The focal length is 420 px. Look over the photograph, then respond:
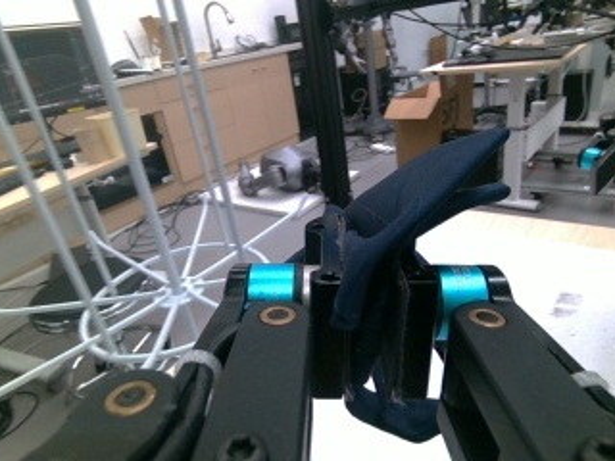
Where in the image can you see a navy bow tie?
(408,210)

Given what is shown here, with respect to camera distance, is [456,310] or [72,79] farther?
[72,79]

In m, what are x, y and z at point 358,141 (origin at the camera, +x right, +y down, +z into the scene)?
(0.434, -0.761, 3.533)

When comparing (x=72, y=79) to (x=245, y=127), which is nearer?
(x=72, y=79)

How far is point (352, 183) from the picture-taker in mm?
2671

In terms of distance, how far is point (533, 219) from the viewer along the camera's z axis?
2.202 ft

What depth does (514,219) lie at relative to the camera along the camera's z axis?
2.231 feet

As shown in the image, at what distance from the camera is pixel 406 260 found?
0.296 feet

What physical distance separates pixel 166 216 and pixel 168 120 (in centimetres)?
62.2

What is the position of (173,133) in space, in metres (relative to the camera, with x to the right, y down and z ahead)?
(-0.873, -0.636, 2.730)

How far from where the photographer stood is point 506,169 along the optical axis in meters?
1.994

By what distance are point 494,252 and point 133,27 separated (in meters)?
2.998

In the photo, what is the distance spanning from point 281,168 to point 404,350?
7.971ft

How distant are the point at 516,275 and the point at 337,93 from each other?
3.464ft

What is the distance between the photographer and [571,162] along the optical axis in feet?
7.853

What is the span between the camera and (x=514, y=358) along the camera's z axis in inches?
2.43

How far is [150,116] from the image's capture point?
2601mm
